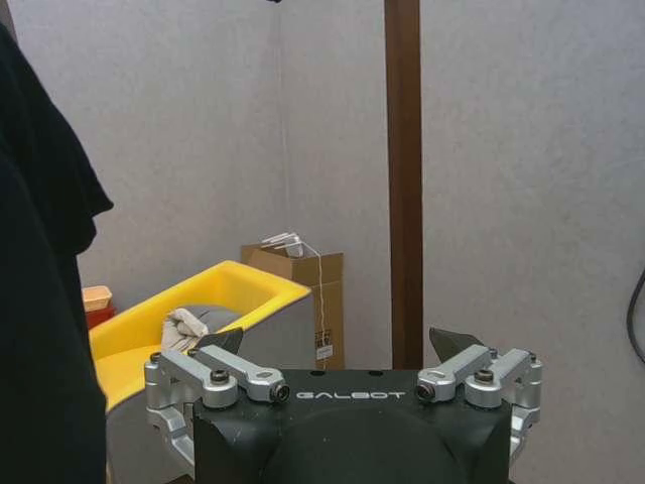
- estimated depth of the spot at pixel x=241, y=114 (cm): 155.8
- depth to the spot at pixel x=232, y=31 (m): 1.503
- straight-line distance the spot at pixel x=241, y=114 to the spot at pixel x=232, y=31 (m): 0.307
